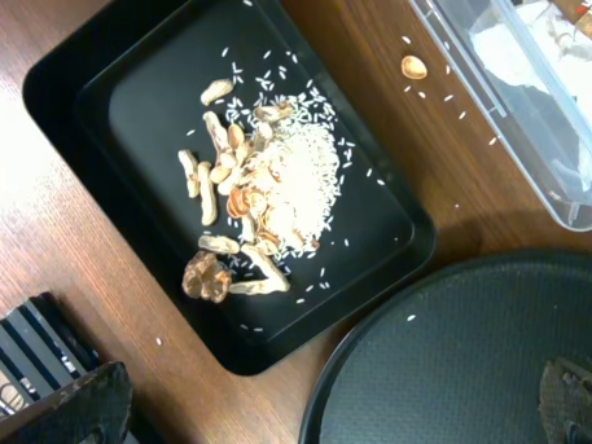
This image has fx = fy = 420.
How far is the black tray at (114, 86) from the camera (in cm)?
31.4
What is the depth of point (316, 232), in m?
0.333
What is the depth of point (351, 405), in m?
0.349
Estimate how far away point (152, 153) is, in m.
0.332
